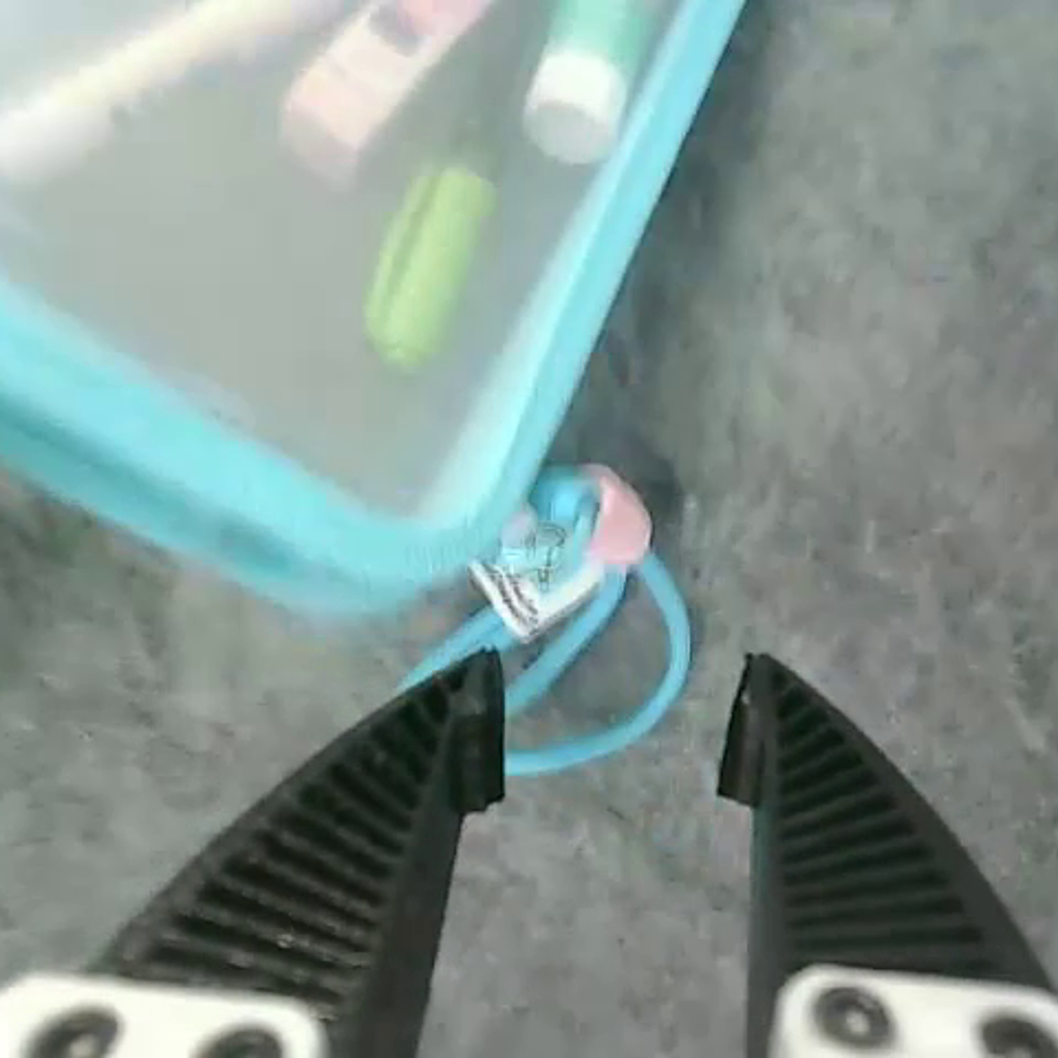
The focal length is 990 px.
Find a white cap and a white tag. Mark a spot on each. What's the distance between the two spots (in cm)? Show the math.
White cap: at (576, 104), depth ≈ 20.4 cm
White tag: at (532, 596), depth ≈ 24.2 cm
Offset in the image plane ≈ 10.4 cm
Depth offset = 24.2 − 20.4 = 3.8 cm
Distance = √(offset in the image plane² + depth offset²) = √(10.4² + 3.8²) = 11.1 cm
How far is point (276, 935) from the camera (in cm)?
8.3
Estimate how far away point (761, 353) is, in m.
0.253
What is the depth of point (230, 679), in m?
0.237
